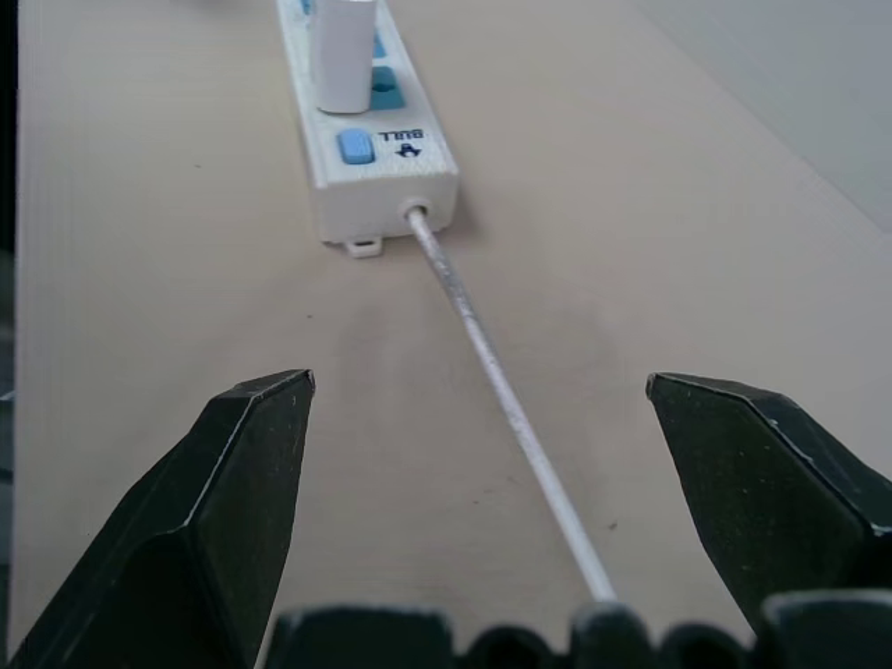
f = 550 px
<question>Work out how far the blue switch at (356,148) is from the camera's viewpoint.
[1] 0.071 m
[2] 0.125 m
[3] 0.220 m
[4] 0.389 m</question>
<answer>[3] 0.220 m</answer>
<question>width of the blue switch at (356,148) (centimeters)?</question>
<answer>1.4 cm</answer>
